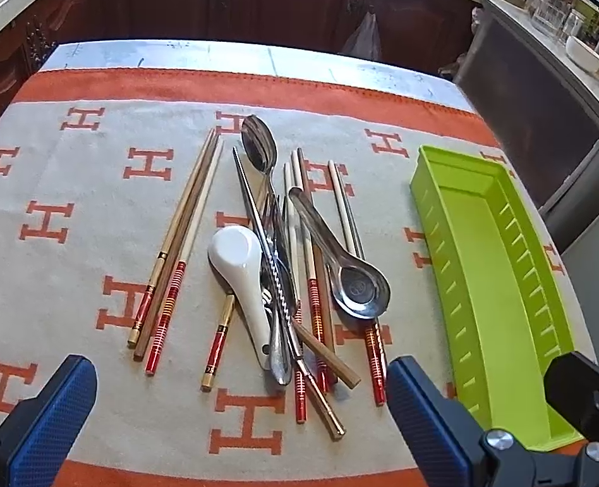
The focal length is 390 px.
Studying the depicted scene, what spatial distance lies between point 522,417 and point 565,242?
68.3 cm

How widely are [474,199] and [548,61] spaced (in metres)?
0.621

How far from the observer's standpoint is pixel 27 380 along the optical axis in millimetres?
206

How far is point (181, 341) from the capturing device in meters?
0.255

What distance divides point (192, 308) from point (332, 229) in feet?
0.466

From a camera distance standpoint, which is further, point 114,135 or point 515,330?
point 114,135

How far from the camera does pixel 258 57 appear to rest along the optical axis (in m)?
0.514

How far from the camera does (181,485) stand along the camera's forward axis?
0.648 feet

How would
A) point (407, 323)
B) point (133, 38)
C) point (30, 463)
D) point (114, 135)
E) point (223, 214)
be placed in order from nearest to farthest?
point (30, 463) → point (407, 323) → point (223, 214) → point (114, 135) → point (133, 38)

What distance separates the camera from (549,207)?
0.750 meters

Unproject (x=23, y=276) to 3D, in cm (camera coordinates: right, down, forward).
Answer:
(-21.5, 2.6, 24.9)

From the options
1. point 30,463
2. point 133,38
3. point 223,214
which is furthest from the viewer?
point 133,38

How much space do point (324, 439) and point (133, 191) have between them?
0.258m

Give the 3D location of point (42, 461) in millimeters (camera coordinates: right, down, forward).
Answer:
(-58, 52, 65)

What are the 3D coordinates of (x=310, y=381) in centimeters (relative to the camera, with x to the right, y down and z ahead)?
(0.9, 9.3, 25.2)

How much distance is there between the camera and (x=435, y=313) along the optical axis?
12.43 inches

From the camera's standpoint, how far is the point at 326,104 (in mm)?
463

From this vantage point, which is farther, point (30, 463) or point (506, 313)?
point (506, 313)

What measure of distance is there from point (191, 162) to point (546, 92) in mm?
851

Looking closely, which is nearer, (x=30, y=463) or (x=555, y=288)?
(x=30, y=463)

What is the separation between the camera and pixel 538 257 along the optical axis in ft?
1.084

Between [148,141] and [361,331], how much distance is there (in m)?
0.272

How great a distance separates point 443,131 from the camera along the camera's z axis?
491mm
